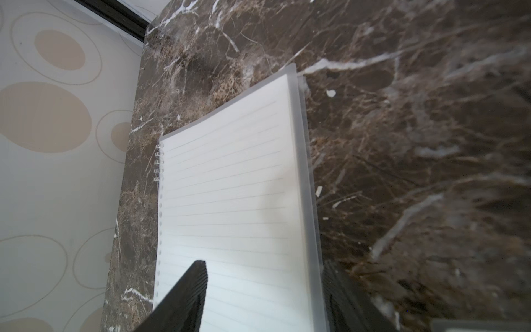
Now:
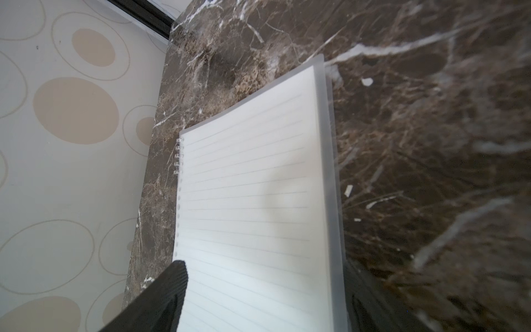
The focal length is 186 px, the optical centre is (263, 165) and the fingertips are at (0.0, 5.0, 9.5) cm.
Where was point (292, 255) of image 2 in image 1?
[273, 253]
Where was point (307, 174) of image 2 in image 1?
[284, 176]
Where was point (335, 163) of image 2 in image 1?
[308, 167]
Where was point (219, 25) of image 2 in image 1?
[195, 31]
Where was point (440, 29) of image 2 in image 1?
[388, 50]
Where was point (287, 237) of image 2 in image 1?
[269, 237]
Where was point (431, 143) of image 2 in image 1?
[383, 149]
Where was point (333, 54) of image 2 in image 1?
[302, 66]
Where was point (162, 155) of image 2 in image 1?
[140, 162]
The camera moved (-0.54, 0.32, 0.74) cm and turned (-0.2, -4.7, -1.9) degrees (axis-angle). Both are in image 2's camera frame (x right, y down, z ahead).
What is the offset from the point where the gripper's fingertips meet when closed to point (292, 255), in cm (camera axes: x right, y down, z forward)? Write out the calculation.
In image 1: (273, 253)
Lens distortion: small
With the camera's turn undone = (273, 253) rotated by (0.2, 4.7, 1.9) degrees = (285, 253)
Shift in x = 285 - 292 = -7 px, too small to triangulate
Estimated depth ≈ 11.7 cm
Right of the camera ≈ 1.8 cm
Down from the camera ≈ 5.3 cm
Offset = (right, down, depth) - fingertips = (1.8, 5.3, 11.7) - (0.0, 5.0, 9.5) = (1.8, 0.3, 2.2) cm
Is that point where the fingertips would close? no
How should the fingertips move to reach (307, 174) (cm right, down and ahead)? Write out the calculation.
In image 1: (284, 176)
Lens distortion: small
With the camera's turn undone = (284, 176) rotated by (0.2, 4.7, 1.9) degrees = (299, 176)
Shift in x = 299 - 307 = -8 px, too small to triangulate
Estimated depth ≈ 12.0 cm
Right of the camera = (x - centre x) × depth / focal length = (307 - 263) × 12.0 / 186 = 2.8 cm
Down from the camera = (y - centre y) × depth / focal length = (174 - 165) × 12.0 / 186 = 0.6 cm
Offset = (right, down, depth) - fingertips = (2.8, 0.6, 12.0) - (0.0, 5.0, 9.5) = (2.8, -4.4, 2.5) cm
Is that point where the fingertips would close? no
